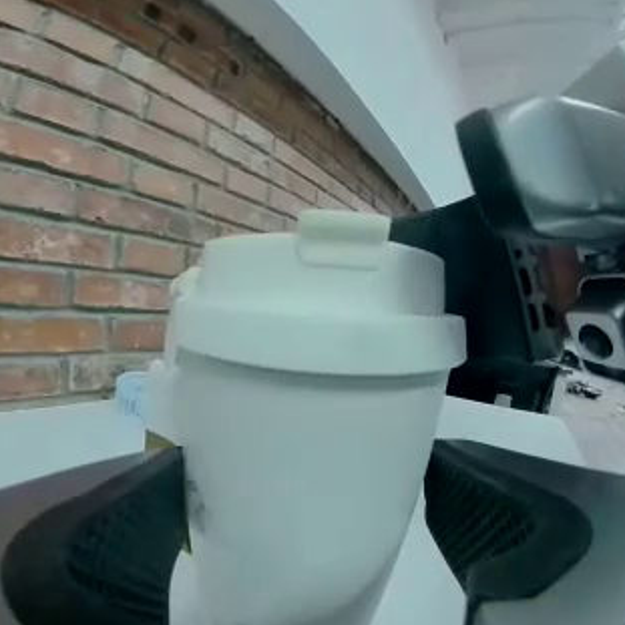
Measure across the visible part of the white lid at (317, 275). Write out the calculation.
Real size: about 3.0 cm
Opposite edges: (317, 212), (317, 372)
Apparent size = 372 - 212 = 160 px
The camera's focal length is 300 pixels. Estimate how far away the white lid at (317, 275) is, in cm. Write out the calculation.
Distance from the camera = focal length * real size / apparent size = 300 * 3.0 / 160 = 5.6 cm
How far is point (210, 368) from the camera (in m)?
0.064
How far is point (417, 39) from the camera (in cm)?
101.5
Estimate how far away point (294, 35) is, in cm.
46.1
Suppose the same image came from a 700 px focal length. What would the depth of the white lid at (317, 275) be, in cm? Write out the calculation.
Distance from the camera = focal length * real size / apparent size = 700 * 3.0 / 160 = 13.1 cm
